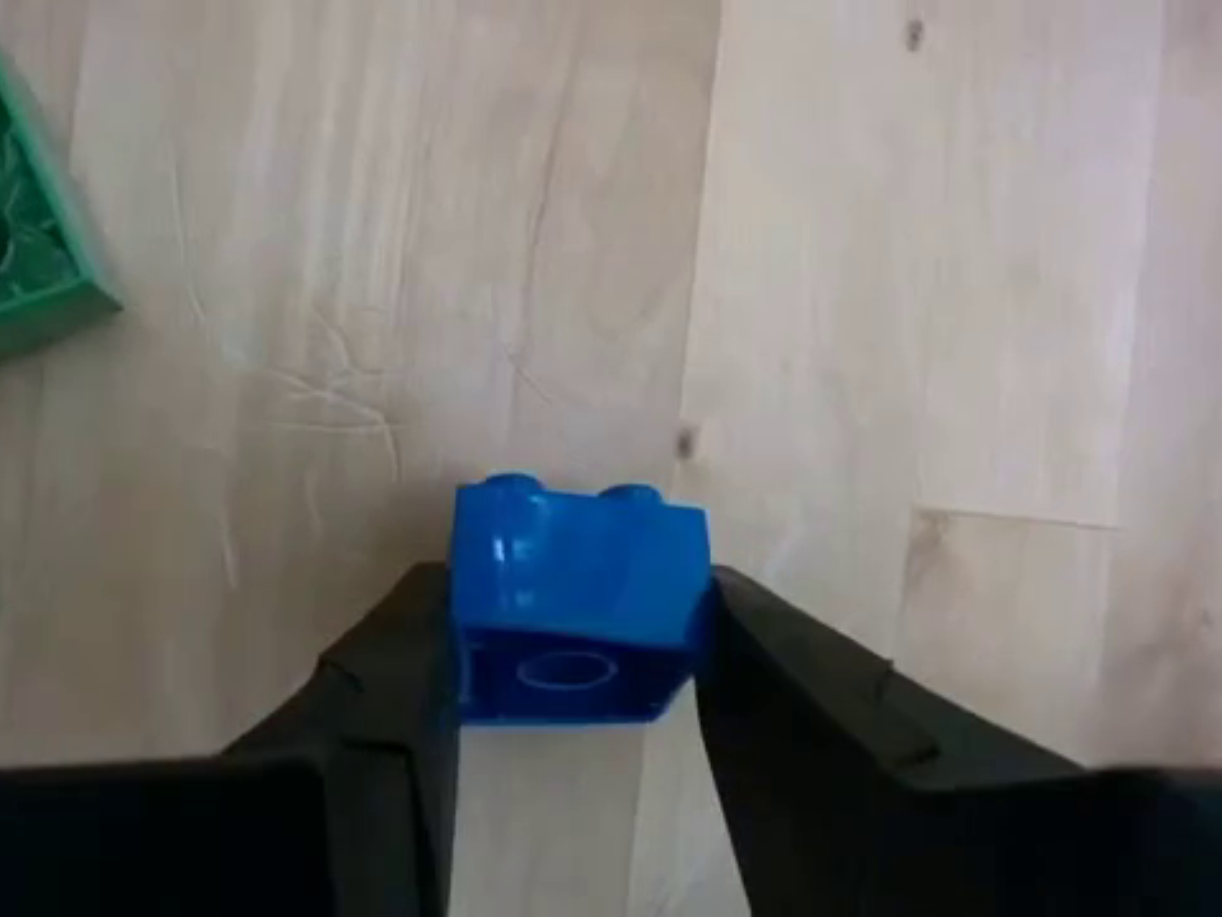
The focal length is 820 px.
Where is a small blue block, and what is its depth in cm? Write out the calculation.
Location: (576, 569)
Edges: (451, 599), (701, 599)
Apparent size = 701 - 451 = 250 px
Real size ~ 2.8 cm
Distance from the camera = focal length * real size / apparent size = 820 * 2.8 / 250 = 9.2 cm
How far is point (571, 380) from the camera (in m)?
0.130
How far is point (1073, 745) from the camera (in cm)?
15.7
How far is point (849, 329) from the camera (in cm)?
14.2
